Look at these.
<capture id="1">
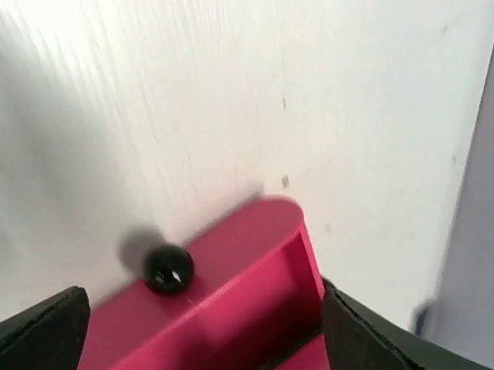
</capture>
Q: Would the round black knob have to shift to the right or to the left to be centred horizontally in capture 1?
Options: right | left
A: right
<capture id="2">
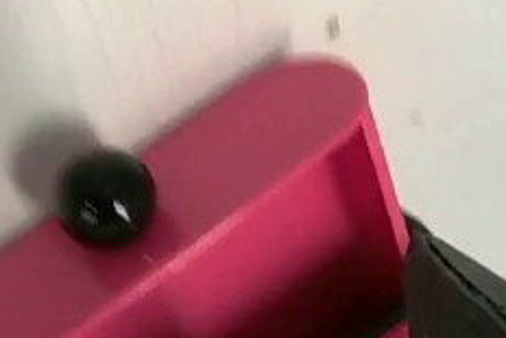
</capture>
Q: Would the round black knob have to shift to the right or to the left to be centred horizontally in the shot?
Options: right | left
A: right
